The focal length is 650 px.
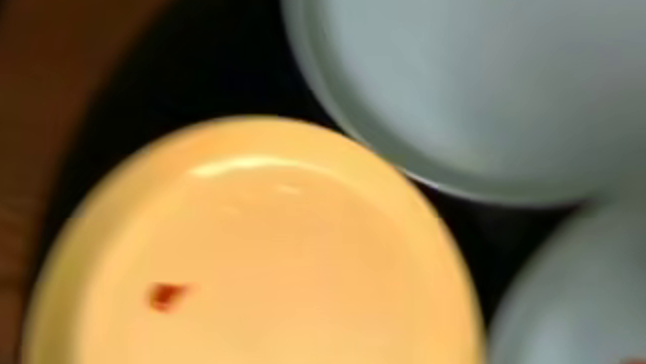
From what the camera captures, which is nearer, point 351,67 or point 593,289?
point 593,289

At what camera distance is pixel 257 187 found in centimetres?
27.9

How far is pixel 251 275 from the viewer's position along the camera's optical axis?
0.27 m

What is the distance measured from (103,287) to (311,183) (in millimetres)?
104

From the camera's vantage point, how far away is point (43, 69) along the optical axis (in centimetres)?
34.5

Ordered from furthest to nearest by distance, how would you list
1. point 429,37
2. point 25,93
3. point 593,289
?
point 25,93, point 429,37, point 593,289

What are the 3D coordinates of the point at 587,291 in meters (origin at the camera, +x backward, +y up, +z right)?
(-0.219, -0.037, 0.090)

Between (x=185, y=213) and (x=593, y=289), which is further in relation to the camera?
(x=185, y=213)

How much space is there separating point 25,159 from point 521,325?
255 millimetres

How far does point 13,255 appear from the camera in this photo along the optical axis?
0.32m

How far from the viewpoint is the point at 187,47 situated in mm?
314

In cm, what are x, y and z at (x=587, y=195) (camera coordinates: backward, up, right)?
(-22.1, -0.5, 9.1)

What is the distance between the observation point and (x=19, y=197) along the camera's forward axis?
1.079 ft

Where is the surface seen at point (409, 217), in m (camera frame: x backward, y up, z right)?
(-0.248, -0.013, 0.033)

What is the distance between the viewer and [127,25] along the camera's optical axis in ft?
1.10

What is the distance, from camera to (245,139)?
275 millimetres

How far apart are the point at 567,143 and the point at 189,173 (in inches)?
6.18

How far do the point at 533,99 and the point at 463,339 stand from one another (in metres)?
0.10

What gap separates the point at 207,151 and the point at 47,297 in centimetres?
9.3

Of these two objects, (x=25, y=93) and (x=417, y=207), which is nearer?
(x=417, y=207)

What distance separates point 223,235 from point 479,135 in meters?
0.12

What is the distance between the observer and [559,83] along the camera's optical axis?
0.25m

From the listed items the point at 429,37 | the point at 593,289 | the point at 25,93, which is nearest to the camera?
the point at 593,289
